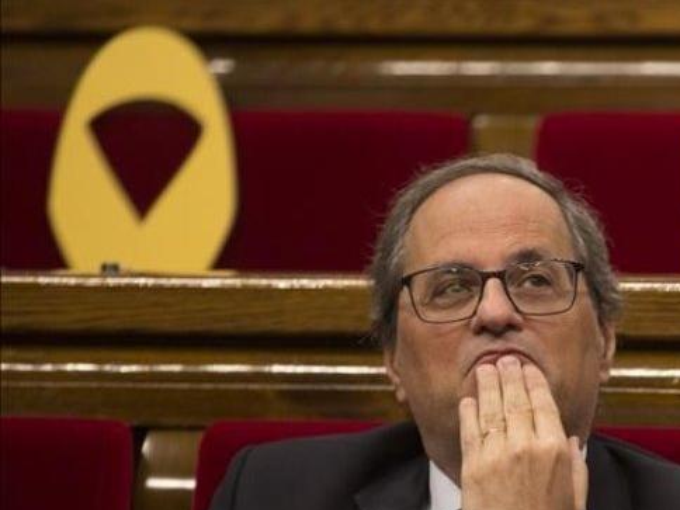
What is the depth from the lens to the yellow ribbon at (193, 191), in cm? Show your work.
Edge pixels: (143, 27), (143, 273)
Physical size across the line of sight ~ 25.5 cm
Size in the image = 273 - 27 = 246 px
Focal length ~ 12760 px
Depth = focal length * physical size / size in the image = 12760 * 25.5 / 246 = 1322.7 cm
